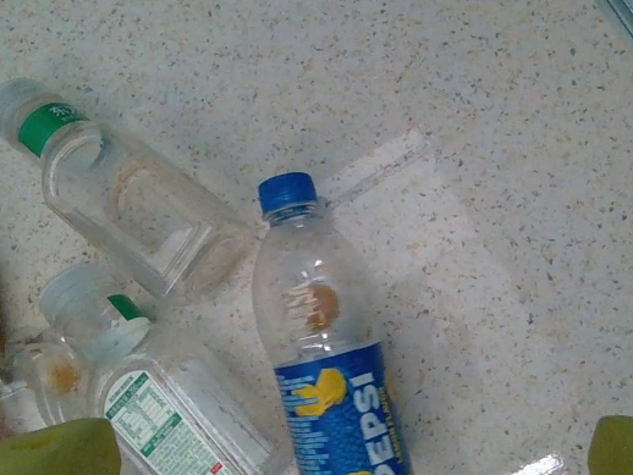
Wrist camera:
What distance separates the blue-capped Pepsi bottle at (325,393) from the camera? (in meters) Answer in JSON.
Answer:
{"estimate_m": 0.217}
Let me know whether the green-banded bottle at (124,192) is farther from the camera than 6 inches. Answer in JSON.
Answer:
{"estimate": true}
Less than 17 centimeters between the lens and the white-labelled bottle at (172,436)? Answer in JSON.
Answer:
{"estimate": false}
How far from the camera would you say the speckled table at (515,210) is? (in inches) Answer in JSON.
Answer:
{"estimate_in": 10.5}
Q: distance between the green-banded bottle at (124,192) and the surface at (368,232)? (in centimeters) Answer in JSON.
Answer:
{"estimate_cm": 13.5}
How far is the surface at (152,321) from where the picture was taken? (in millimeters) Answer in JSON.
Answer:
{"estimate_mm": 290}
